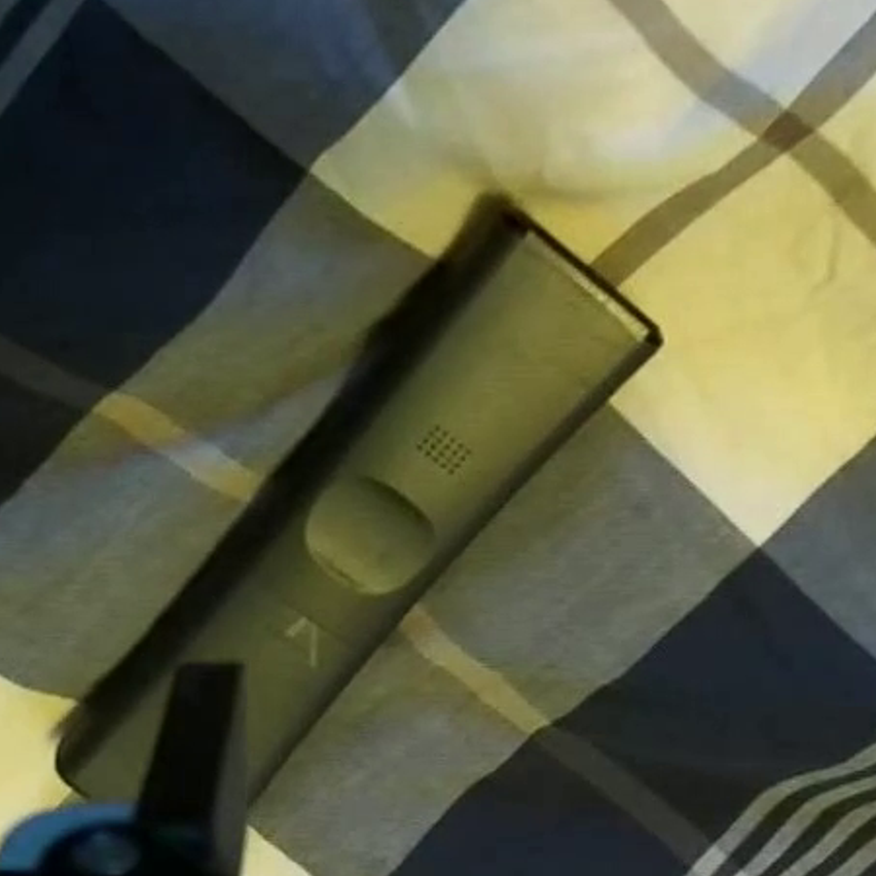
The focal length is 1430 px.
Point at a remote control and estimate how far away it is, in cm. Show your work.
Position in the image: (368, 528)
Opposite edges: (273, 476), (414, 601)
Span in pixels = sqrt((414 - 273)^2 + (601 - 476)^2) = 188 px
Real span ≈ 4.6 cm
Depth = focal length * real span / span in pixels = 1430 * 4.6 / 188 = 35.0 cm
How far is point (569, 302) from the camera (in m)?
0.323
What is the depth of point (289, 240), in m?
0.332
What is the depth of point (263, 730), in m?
0.358
